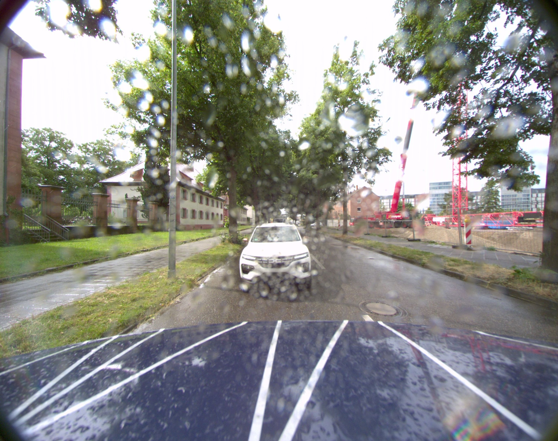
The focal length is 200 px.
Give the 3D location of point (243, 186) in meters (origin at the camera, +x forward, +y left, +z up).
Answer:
(21.42, 4.01, 3.97)

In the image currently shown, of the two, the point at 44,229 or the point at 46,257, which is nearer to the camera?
the point at 46,257

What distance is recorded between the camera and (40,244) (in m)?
11.5

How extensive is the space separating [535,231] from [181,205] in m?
50.9

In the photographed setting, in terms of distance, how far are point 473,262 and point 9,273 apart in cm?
1436

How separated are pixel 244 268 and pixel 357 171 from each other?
18269mm

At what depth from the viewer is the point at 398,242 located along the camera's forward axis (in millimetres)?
13312

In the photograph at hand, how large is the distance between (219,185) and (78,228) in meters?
11.8

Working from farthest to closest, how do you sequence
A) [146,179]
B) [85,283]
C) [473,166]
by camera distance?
[146,179] > [473,166] > [85,283]

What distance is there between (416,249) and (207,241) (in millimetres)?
13428

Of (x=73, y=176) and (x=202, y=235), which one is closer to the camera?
(x=202, y=235)

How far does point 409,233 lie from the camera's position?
35.5 m

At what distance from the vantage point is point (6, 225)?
1071 centimetres

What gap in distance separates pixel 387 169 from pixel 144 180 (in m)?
31.4

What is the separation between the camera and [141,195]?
80.0ft

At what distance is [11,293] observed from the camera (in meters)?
4.36

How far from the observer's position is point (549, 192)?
154 inches

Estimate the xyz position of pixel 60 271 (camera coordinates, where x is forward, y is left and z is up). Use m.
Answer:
(5.65, 6.33, -1.41)

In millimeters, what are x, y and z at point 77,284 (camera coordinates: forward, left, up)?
(4990, 5160, -1564)

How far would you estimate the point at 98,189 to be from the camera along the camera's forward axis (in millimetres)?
34645

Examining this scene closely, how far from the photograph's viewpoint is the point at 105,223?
16.8 meters

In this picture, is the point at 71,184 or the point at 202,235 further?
the point at 71,184

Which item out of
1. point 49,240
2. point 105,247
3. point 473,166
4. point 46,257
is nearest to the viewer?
point 473,166
